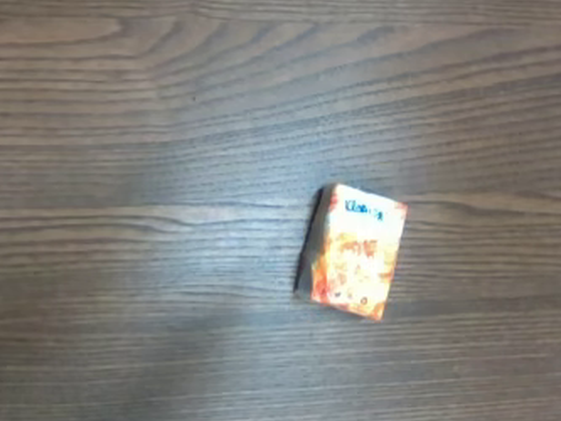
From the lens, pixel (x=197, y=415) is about 33.7 centimeters away.
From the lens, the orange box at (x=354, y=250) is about 33.8 centimeters away.
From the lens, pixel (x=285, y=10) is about 37.3 centimeters away.
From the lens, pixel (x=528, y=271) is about 39.0 centimeters away.
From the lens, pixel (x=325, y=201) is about 34.3 centimeters away.
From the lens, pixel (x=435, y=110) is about 38.7 centimeters away.
